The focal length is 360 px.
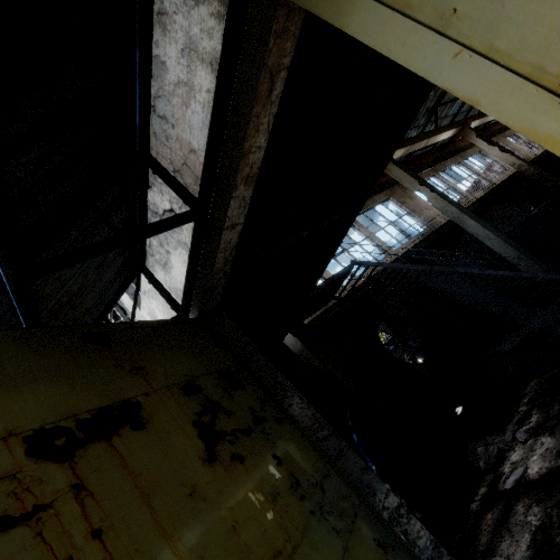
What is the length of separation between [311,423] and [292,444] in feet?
1.42

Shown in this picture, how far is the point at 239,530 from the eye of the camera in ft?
6.37

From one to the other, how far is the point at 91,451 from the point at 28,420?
340 millimetres

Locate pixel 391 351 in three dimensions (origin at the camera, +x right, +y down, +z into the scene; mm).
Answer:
(3833, 2542, 12757)

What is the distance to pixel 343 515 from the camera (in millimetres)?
2709

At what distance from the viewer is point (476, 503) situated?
16.5ft

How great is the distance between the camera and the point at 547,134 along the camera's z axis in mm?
1376

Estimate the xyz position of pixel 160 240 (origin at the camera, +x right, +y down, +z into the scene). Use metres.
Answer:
(-1.26, -0.40, 3.69)

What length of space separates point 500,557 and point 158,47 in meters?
5.73

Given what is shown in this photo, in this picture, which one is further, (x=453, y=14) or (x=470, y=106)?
(x=470, y=106)

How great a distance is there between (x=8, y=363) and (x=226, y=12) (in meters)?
2.21

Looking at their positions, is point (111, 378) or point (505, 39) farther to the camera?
point (111, 378)

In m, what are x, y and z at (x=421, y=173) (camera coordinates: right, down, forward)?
(8.61, -6.49, 23.51)

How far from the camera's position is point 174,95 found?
2666 millimetres

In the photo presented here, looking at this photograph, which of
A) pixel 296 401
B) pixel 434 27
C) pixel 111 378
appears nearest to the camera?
pixel 434 27

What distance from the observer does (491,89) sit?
1.43m

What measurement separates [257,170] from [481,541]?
16.2 ft

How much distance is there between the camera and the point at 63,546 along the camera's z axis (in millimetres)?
1303

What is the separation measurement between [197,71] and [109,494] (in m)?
2.54

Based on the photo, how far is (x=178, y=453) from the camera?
2.09 meters

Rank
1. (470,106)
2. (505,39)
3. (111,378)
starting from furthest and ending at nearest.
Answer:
1. (470,106)
2. (111,378)
3. (505,39)

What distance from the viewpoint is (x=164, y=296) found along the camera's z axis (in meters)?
4.00

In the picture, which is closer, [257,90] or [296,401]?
[257,90]
